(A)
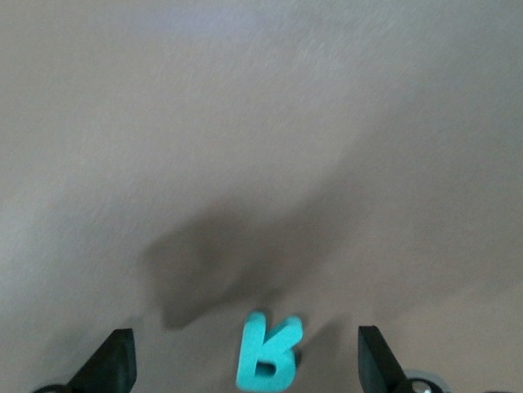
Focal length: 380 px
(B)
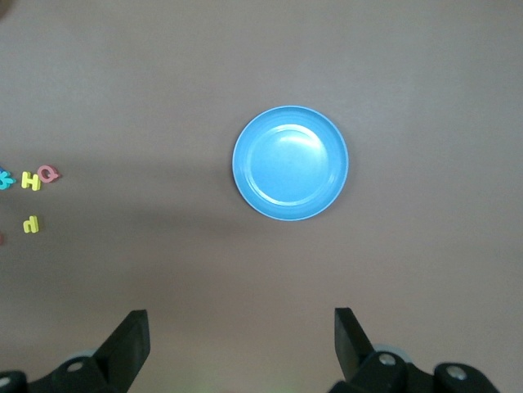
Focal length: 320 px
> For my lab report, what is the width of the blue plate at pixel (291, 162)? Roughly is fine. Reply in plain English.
Something like 8 inches.
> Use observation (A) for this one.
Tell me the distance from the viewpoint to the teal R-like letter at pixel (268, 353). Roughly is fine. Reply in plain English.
It's 6 inches away.
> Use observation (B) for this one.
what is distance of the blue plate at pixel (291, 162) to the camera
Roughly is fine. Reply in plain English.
Around 22 inches.
